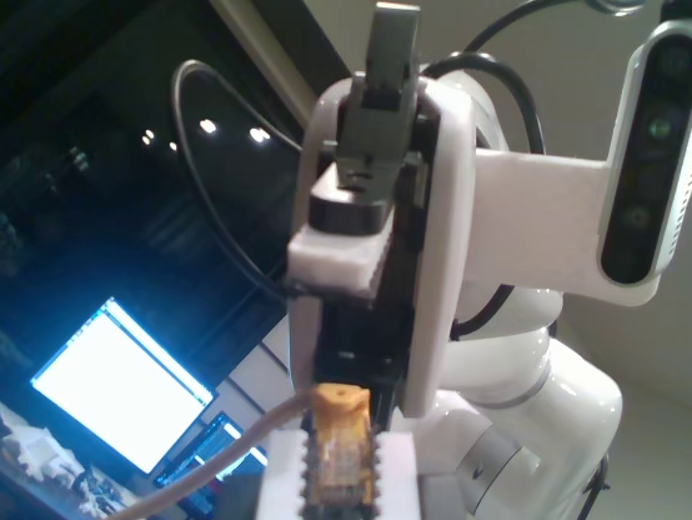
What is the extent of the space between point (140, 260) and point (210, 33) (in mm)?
1001

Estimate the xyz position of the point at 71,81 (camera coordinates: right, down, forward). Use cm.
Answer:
(-105.1, -68.2, 297.8)

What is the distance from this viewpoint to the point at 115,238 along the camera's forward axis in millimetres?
3178

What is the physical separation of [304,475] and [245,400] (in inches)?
128.30

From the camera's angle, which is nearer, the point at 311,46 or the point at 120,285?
the point at 311,46

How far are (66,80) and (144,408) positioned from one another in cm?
141.1

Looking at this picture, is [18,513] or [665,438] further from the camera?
[665,438]

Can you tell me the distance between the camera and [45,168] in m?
3.006

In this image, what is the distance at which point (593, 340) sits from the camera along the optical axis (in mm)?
3373

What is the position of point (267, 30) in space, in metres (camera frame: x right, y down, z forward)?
(-0.307, -0.902, 3.038)

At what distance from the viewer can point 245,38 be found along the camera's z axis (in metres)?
3.018

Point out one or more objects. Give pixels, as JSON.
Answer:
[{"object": "yellow plug boot", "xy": [340, 449]}]

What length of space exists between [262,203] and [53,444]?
1671 mm

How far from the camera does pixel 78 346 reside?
2154 millimetres

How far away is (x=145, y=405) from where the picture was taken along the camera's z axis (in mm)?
2257

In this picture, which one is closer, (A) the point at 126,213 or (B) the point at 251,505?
(B) the point at 251,505

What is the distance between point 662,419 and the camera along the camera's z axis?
125.84 inches

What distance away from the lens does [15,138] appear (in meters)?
2.926
